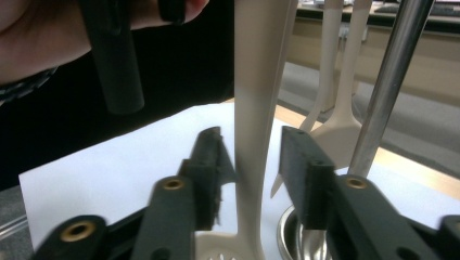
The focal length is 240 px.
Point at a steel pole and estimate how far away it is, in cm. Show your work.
Position in the image: (392, 81)
Edges: (376, 81), (398, 90)
Size in pixels = sqrt((398 - 376)^2 + (90 - 81)^2) = 24 px
Real size ≈ 1.8 cm
Depth = focal length * real size / size in pixels = 240 * 1.8 / 24 = 18.0 cm
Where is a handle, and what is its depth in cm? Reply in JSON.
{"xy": [260, 108], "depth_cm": 8.5}
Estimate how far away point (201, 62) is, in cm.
75.8
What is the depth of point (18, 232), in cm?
99.2
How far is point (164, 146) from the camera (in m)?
0.482
